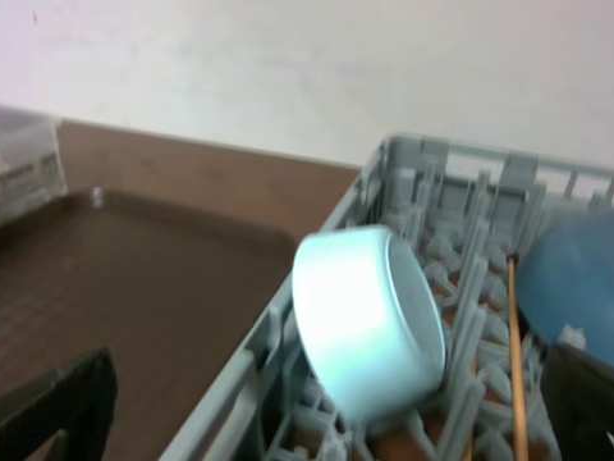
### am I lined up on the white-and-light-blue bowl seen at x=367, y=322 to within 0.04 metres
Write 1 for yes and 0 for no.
0

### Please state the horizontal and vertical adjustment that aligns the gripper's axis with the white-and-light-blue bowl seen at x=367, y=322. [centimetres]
1.8 centimetres to the right, 5.7 centimetres down.

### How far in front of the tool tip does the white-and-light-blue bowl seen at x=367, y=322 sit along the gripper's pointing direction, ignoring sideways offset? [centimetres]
9.7 centimetres.

